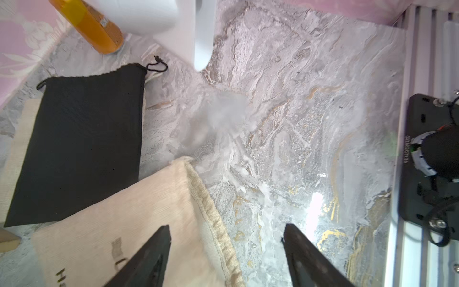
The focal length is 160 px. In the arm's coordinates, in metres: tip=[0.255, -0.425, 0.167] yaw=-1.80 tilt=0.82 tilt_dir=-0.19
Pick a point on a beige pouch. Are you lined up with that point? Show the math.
Beige pouch: pixel (82, 245)
Where the gripper would land if lowered straight down: (232, 215)
Offset right in the image ≈ -0.172 m
Offset up in the image ≈ -0.026 m
Image right, in the arm's axes = (cos(yaw), sin(yaw)) = (cos(-1.80), sin(-1.80)) = (-0.227, -0.974)
Image up, in the arm's axes = (-sin(yaw), cos(yaw)) = (0.974, -0.227)
Move = offset right × image right + offset up × image up = -0.172 × (-0.227, -0.974) + (-0.026) × (0.974, -0.227) = (0.014, 0.173) m
Target = tip + move = (0.255, -0.425) + (0.014, 0.173) = (0.269, -0.252) m
Distance to move = √(0.014² + 0.173²) = 0.174 m
Lined up (within 0.02 m)? 0.174 ≥ 0.02, so no
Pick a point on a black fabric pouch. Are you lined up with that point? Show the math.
Black fabric pouch: pixel (82, 162)
Where the gripper would land if lowered straight down: (232, 215)
Offset right in the image ≈ -0.242 m
Offset up in the image ≈ 0.076 m
Image right, in the arm's axes = (cos(yaw), sin(yaw)) = (cos(-1.80), sin(-1.80)) = (-0.227, -0.974)
Image up, in the arm's axes = (-sin(yaw), cos(yaw)) = (0.974, -0.227)
Move = offset right × image right + offset up × image up = -0.242 × (-0.227, -0.974) + 0.076 × (0.974, -0.227) = (0.129, 0.218) m
Target = tip + move = (0.255, -0.425) + (0.129, 0.218) = (0.384, -0.207) m
Distance to move = √(0.129² + 0.218²) = 0.253 m
Lined up (within 0.02 m)? 0.253 ≥ 0.02, so no
